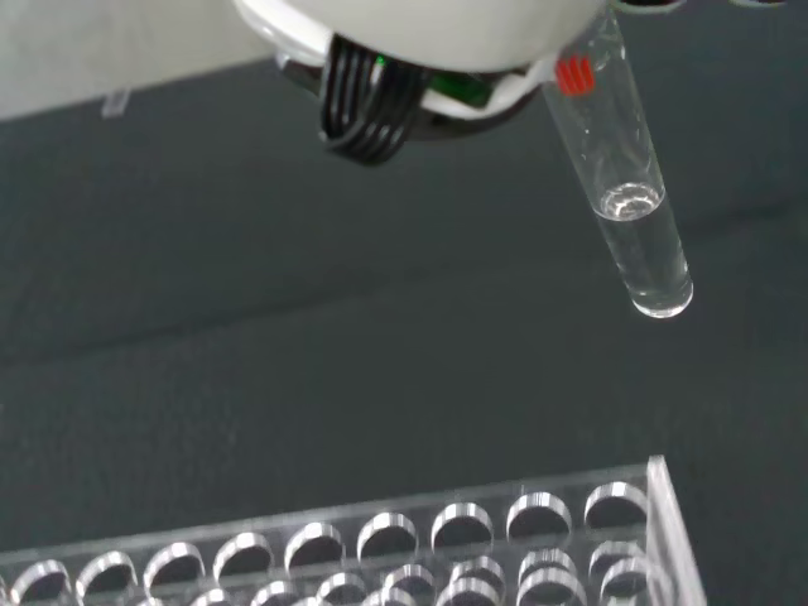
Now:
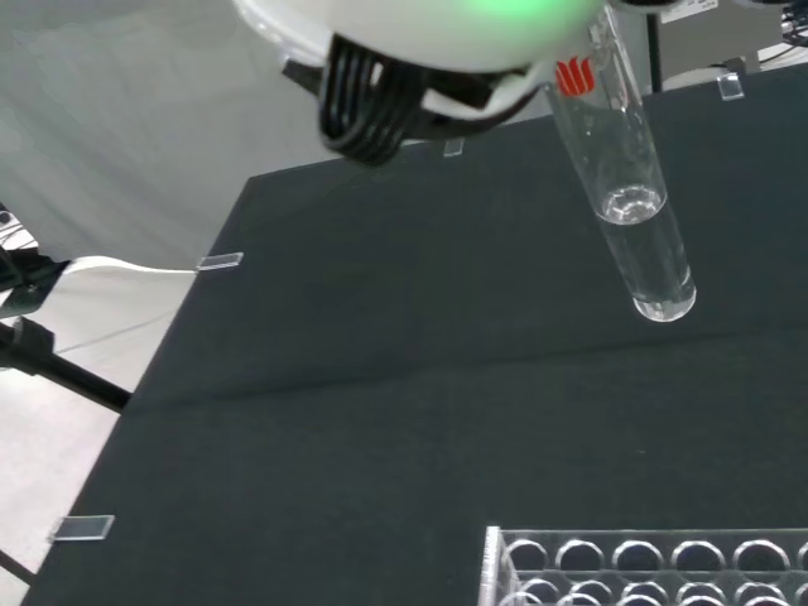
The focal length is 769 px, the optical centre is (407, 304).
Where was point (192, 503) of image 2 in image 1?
out of view
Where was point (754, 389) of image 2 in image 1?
[360, 349]
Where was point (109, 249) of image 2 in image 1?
out of view
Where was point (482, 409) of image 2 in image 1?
[68, 401]
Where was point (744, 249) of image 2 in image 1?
[382, 200]
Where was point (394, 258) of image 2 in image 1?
[16, 231]
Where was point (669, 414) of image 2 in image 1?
[269, 386]
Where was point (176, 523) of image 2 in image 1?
out of view
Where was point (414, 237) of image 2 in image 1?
[45, 207]
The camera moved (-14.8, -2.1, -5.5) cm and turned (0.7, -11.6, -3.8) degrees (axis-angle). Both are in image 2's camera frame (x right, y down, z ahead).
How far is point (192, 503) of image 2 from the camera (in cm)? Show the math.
Match in image 1: out of view, so can't triangulate
Estimated depth ~ 52.0 cm
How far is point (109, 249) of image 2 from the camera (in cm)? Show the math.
Match in image 1: out of view, so can't triangulate
Estimated depth ~ 177.1 cm
